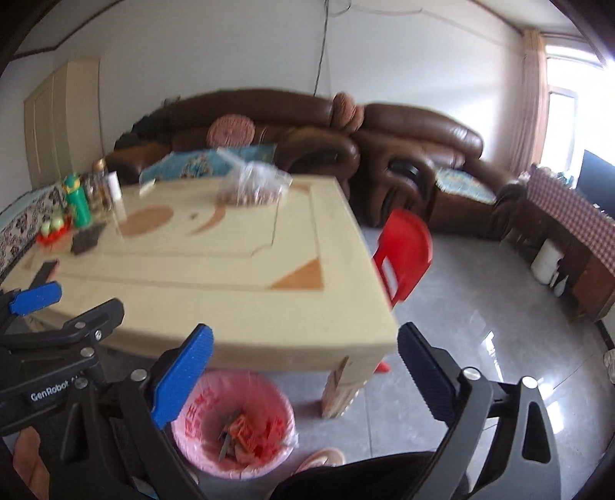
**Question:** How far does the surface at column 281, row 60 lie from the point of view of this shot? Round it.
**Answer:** around 1.52 m

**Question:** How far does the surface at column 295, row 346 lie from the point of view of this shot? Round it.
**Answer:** around 0.33 m

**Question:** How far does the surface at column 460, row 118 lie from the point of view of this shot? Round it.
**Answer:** around 1.72 m

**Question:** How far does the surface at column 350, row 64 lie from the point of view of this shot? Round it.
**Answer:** around 1.53 m

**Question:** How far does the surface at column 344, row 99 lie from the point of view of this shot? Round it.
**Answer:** around 1.57 m

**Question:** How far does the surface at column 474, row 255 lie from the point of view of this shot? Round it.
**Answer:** around 1.41 m

